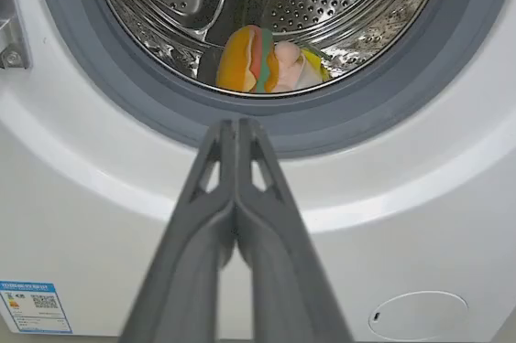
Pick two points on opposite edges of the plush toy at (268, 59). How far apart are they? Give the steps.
Actual size ≈ 12.7 cm
Endpoints: (220, 59), (320, 59)
Apparent size = 320 - 220 = 100 px
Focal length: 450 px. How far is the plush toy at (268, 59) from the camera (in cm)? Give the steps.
Depth = focal length × actual size / apparent size = 450 × 12.7 / 100 = 57.1 cm
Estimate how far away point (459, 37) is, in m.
0.342
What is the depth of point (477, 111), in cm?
38.1
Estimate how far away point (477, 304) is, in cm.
51.2
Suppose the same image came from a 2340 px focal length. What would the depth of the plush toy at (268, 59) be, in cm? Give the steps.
Depth = focal length × actual size / apparent size = 2340 × 12.7 / 100 = 297.2 cm
